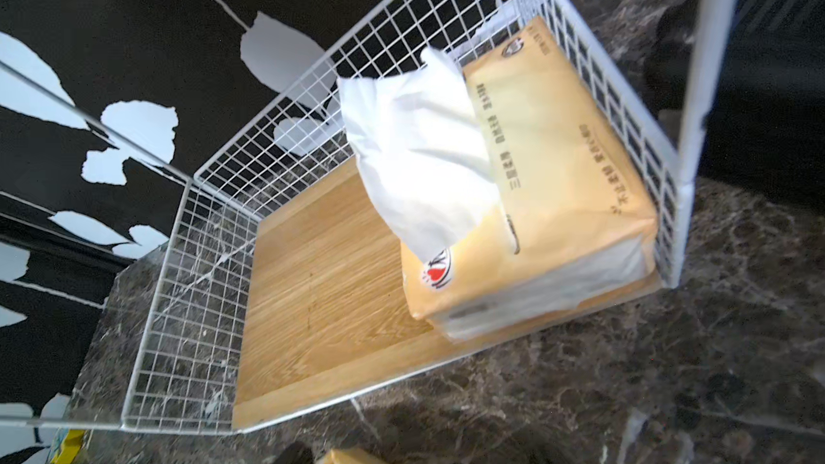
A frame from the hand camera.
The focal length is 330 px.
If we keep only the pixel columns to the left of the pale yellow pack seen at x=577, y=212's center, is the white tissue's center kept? Yes.
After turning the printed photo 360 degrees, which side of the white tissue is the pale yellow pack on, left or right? Right.
